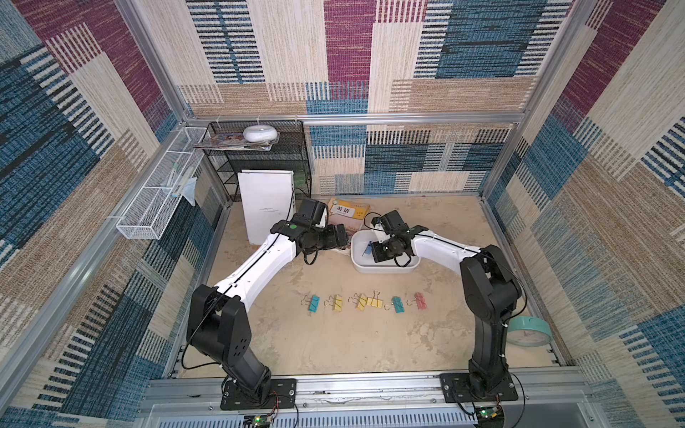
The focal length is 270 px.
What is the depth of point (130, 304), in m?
0.71
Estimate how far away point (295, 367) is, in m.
0.80
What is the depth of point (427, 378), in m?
0.78
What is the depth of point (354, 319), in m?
0.89
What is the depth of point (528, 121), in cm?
95.8
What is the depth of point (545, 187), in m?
0.90
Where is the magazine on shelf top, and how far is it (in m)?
(236, 141), 0.920 m
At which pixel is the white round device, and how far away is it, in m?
(258, 133), 0.879 m
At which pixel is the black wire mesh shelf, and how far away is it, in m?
(289, 153), 1.100 m
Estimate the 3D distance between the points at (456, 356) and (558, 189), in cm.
60.3
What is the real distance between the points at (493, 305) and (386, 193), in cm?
80.7
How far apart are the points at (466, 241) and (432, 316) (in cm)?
35.4
